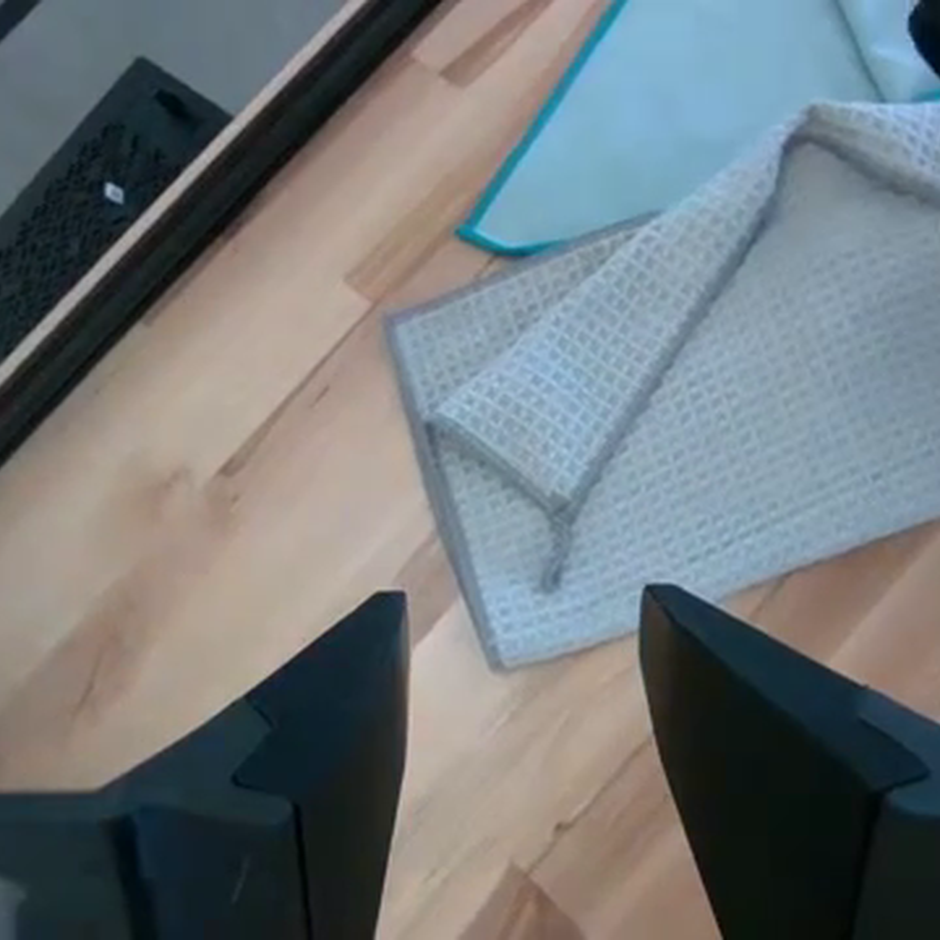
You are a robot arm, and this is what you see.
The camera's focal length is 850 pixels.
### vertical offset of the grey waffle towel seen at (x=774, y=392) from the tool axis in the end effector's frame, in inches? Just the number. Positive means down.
+1.4

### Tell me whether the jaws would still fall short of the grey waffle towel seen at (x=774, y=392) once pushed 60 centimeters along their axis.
no

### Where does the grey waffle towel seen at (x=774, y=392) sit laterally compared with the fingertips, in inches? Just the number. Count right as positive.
+5.4

